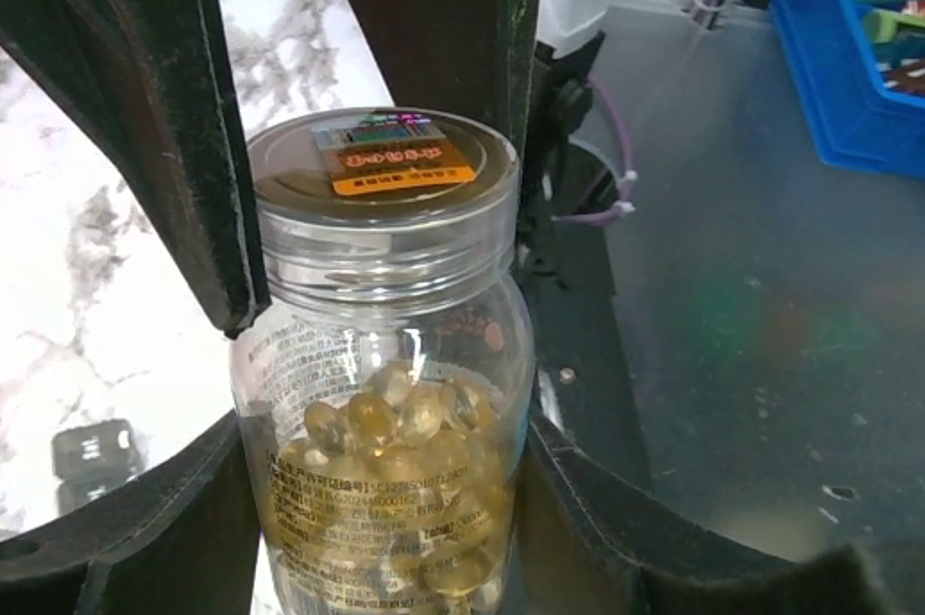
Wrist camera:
<question>Measure the width of the lid at <387, 202> from the image. I need it in cm. Roughly is fine. Number only.</question>
<answer>3</answer>
<question>I want to know how far the lid at <387, 202> is from the camera. I need it in cm. Roughly is fine. Number only.</question>
<answer>9</answer>
